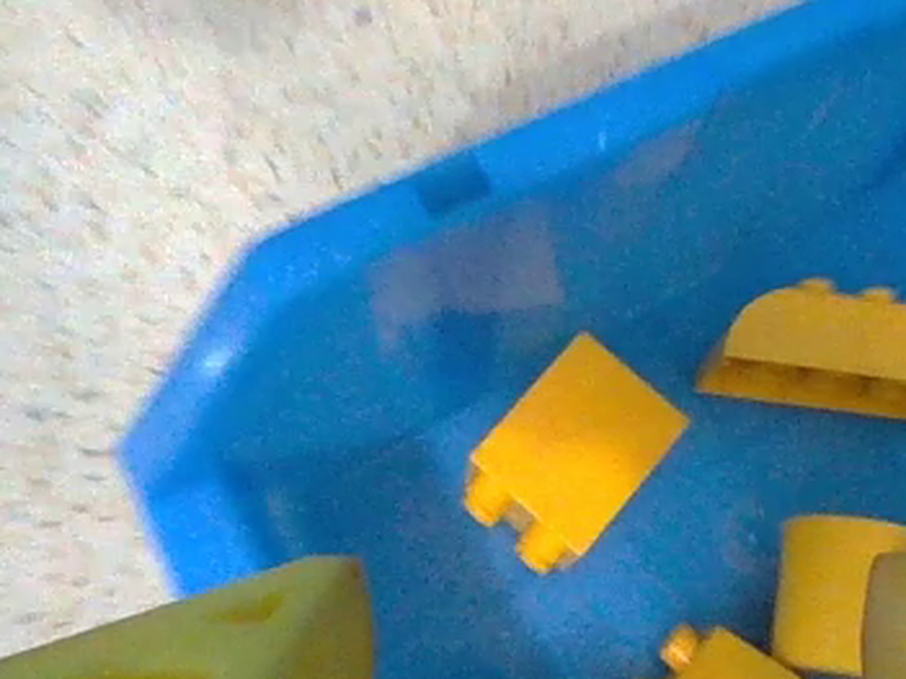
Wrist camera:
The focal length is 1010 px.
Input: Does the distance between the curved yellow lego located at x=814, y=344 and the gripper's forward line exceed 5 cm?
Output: yes
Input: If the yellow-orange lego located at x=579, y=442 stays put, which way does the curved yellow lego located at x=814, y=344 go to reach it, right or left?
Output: left
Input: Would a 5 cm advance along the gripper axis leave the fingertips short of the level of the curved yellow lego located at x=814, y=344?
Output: yes
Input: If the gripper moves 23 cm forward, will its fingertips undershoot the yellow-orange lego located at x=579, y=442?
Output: no
